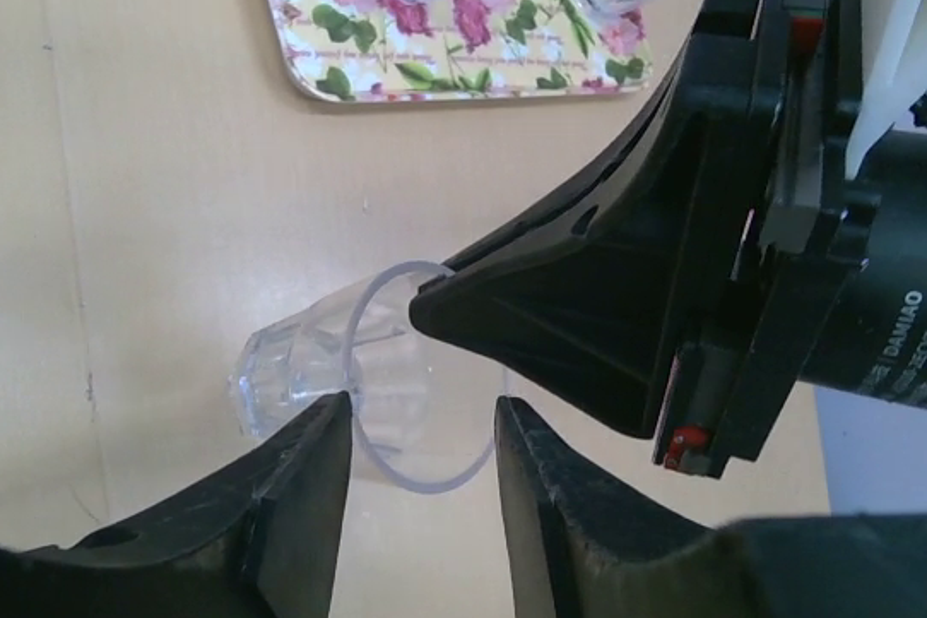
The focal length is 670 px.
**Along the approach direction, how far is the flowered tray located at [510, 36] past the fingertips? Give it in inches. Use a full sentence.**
Depth-wise, along the approach, the flowered tray located at [510, 36] lies in front of the fingers by 13.0 in.

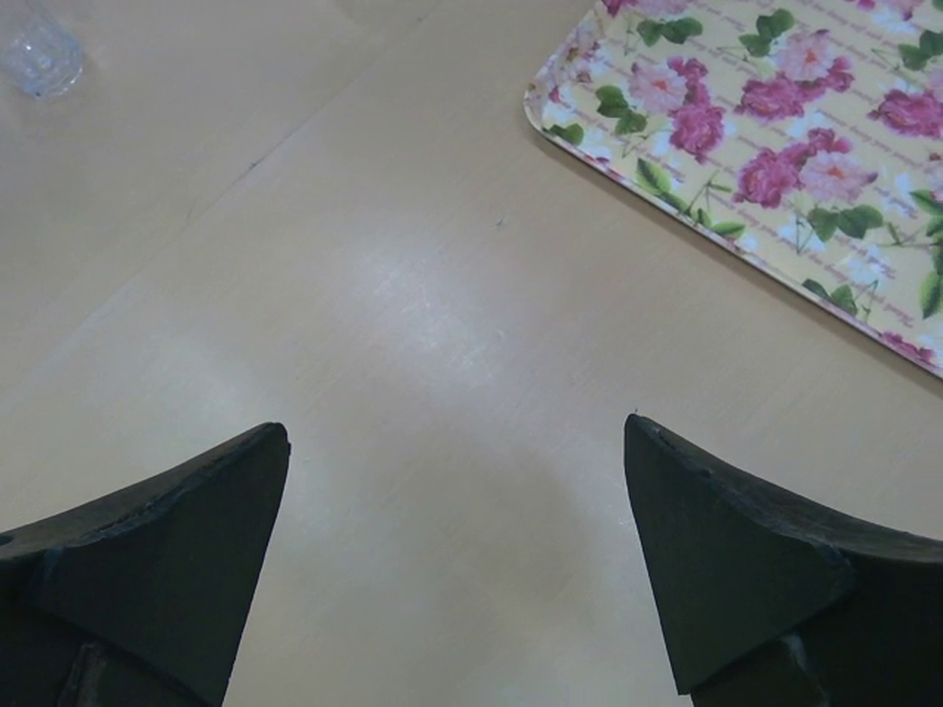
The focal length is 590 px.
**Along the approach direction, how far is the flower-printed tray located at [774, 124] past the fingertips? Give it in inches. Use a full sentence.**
Depth-wise, along the approach, the flower-printed tray located at [774, 124] lies in front of the fingers by 8.7 in.

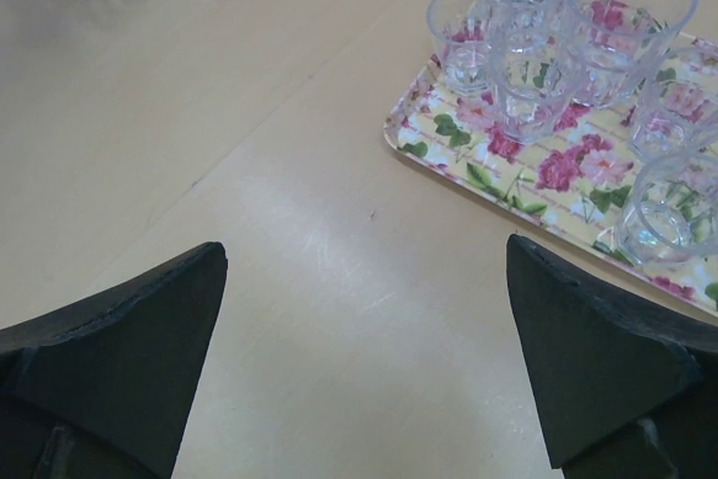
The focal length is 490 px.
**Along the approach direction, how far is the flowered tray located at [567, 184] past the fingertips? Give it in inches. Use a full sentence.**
Depth-wise, along the approach, the flowered tray located at [567, 184] lies in front of the fingers by 6.1 in.

